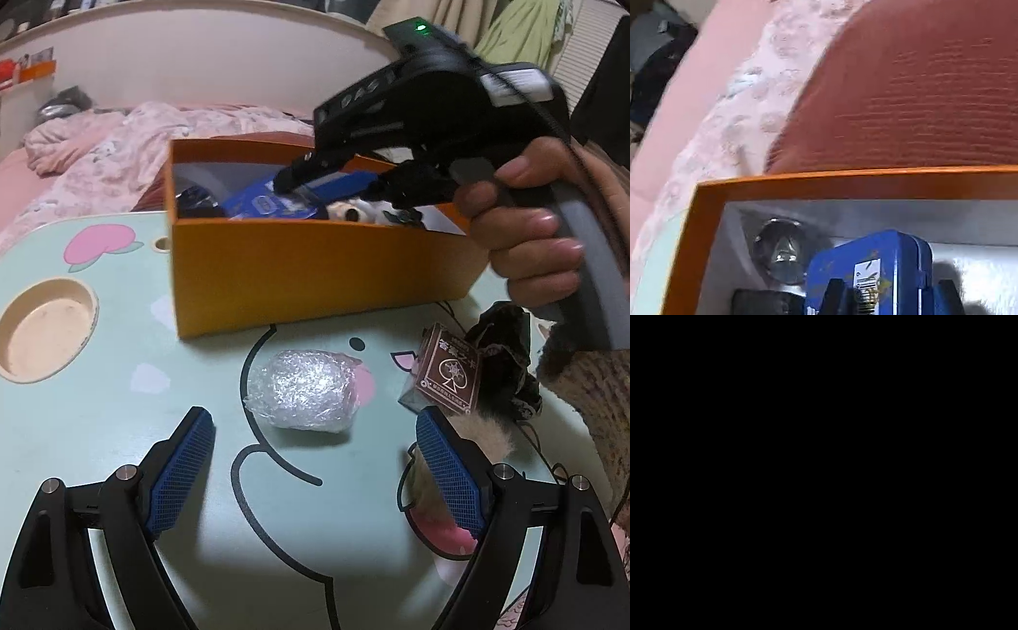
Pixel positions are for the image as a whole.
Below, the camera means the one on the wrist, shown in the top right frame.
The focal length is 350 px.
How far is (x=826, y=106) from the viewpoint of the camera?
179mm

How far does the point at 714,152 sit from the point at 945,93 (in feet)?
1.121

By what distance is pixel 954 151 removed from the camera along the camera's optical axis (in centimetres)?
12.3

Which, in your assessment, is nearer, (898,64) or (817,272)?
(817,272)

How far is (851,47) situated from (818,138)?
56mm

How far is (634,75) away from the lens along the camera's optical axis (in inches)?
54.13

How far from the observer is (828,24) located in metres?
0.519

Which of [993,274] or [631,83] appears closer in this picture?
[993,274]

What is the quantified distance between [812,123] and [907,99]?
2.24 inches

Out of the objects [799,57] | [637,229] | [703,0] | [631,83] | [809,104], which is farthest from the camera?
[631,83]

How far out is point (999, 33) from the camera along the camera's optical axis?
0.130 meters

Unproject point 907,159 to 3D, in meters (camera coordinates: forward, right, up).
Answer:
(0.133, 0.032, -0.001)

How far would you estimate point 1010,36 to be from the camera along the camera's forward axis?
127mm

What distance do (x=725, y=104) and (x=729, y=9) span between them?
60.3cm

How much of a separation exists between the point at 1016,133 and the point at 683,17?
58.60 inches

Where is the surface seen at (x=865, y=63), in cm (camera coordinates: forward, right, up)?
(17.1, 2.0, 4.7)

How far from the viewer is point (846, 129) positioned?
161mm

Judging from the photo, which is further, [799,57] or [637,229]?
[637,229]

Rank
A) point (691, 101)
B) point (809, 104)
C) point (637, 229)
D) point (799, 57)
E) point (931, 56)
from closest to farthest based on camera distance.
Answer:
point (931, 56)
point (809, 104)
point (799, 57)
point (637, 229)
point (691, 101)

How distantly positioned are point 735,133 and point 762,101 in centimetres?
5.6

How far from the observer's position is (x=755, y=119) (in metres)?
0.432

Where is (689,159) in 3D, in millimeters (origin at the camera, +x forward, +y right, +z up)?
(441, -178, 1)

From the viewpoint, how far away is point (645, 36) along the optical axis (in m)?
1.409
